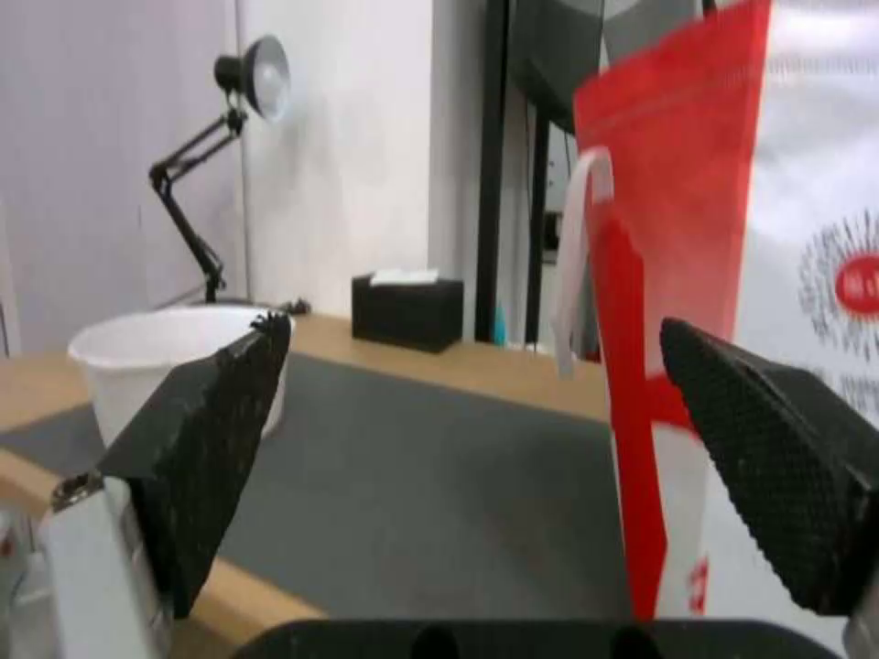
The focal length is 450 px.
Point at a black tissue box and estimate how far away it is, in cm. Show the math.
Position in the image: (419, 317)
Endpoints: (352, 310), (462, 317)
Apparent size = √((462 − 352)² + (317 − 310)²) = 110 px
Physical size ≈ 22.8 cm
Depth = focal length × physical size / apparent size = 450 × 22.8 / 110 = 93.3 cm
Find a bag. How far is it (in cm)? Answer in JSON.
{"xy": [728, 216], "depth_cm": 20.9}
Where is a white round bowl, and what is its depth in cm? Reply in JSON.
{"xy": [133, 346], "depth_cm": 55.9}
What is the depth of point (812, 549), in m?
0.08
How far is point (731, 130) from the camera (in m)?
0.20
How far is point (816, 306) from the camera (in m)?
0.20
